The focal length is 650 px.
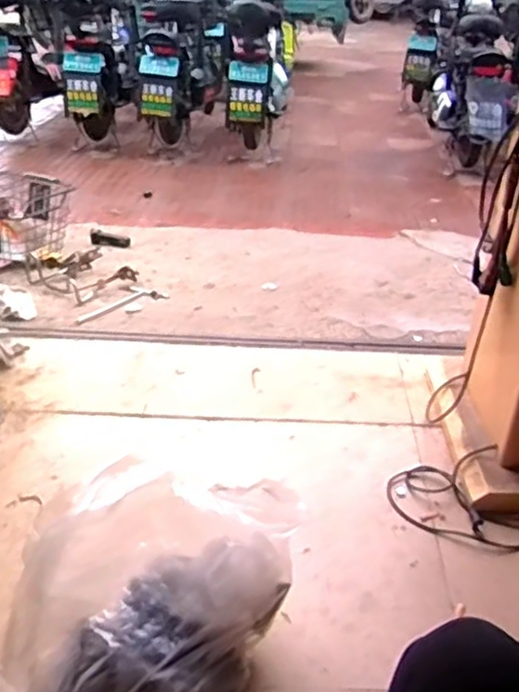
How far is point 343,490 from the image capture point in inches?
48.97

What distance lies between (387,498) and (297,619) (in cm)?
30.2

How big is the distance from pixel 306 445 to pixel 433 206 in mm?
1820

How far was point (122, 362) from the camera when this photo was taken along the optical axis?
155.2cm

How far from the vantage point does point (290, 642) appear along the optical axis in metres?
0.999

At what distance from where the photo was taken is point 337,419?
1.418 m

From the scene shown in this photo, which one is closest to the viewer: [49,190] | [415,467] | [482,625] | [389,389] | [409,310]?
[482,625]

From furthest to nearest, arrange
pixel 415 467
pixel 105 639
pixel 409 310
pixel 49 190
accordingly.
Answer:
pixel 49 190
pixel 409 310
pixel 415 467
pixel 105 639

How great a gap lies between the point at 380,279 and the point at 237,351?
680mm

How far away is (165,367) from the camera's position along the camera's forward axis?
1.555m

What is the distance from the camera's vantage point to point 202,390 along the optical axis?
1.485 metres

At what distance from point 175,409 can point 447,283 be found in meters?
1.117

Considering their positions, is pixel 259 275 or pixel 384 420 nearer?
pixel 384 420

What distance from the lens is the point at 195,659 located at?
870 mm

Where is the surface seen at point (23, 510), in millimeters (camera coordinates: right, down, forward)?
(-412, 288, 1189)

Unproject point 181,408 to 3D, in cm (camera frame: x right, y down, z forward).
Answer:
(-16.7, 13.5, 143.7)

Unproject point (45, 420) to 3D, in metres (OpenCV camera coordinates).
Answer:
(-0.443, 0.154, 1.396)

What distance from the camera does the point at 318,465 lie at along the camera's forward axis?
1285 mm

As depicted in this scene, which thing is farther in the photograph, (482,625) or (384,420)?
(384,420)

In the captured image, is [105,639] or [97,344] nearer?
[105,639]

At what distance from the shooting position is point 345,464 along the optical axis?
129.0 centimetres

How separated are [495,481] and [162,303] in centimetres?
103.1

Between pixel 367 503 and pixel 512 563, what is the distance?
10.67 inches
